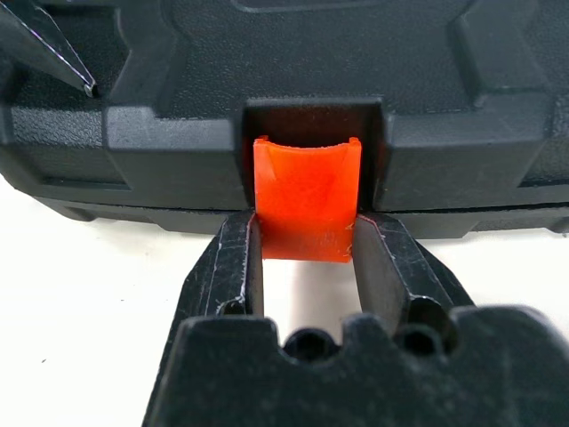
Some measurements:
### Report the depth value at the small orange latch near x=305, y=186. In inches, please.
4.0 in

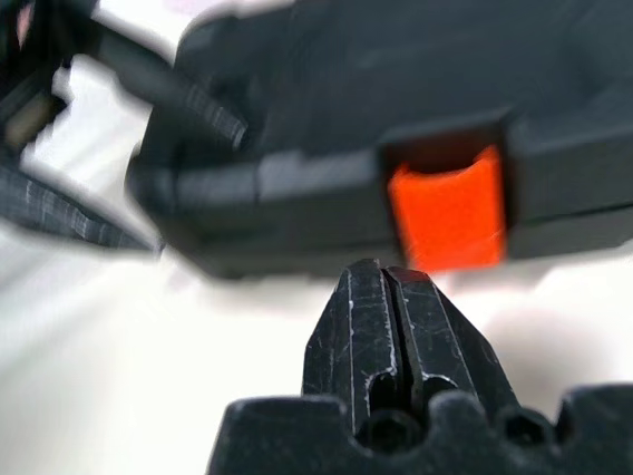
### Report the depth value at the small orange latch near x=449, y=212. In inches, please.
5.3 in

